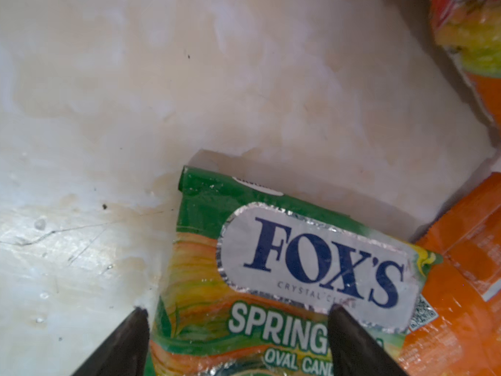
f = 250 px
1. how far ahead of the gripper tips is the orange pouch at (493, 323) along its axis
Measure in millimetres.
Roughly 30 mm
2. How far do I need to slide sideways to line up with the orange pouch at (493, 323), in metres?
0.145 m to the right
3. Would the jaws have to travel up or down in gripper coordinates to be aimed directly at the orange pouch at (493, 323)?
Down
